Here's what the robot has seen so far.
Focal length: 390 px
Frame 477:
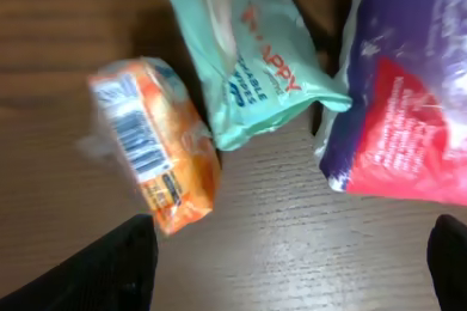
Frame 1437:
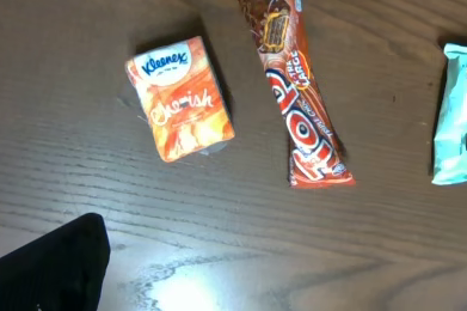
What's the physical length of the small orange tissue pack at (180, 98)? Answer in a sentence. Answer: Measured along its longest side, the small orange tissue pack at (180, 98) is about 7.3 cm.
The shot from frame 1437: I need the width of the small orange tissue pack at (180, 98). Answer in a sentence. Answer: A grasp on the small orange tissue pack at (180, 98) requires a jaw opening of about 5.2 cm.
